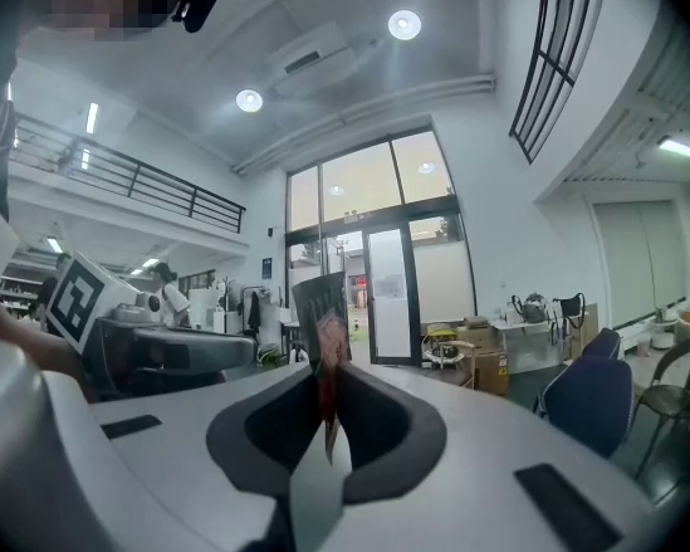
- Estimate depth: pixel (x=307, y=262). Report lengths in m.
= 4.6
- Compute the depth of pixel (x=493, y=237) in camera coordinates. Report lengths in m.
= 2.9
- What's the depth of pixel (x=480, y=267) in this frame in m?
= 3.0
